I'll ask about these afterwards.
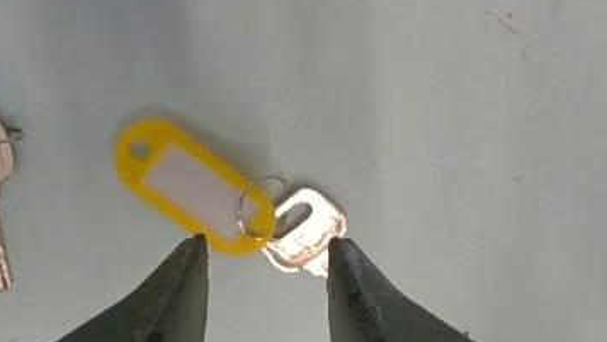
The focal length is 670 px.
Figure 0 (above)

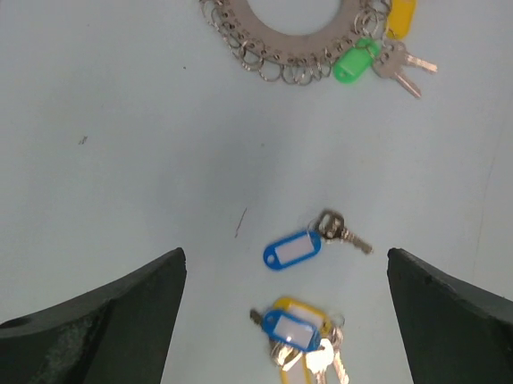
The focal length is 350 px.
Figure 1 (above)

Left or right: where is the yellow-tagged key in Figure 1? right
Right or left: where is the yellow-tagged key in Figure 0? left
